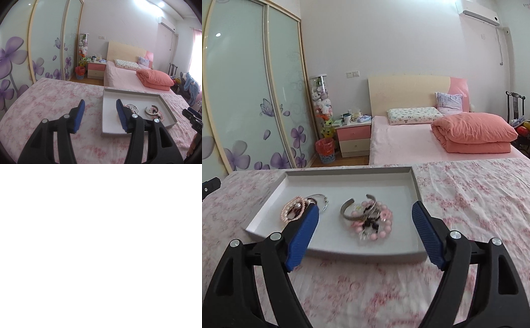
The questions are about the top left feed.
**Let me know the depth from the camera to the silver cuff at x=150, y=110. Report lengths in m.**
It's 0.270 m away.

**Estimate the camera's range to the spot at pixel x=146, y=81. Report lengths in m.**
About 1.119 m.

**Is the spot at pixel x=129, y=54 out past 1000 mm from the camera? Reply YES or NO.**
YES.

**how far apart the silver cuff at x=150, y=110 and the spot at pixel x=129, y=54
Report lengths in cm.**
About 204.2 cm, straight-line.

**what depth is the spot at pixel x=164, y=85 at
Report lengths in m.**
1.044 m.

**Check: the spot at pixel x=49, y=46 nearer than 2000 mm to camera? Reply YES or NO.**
YES.

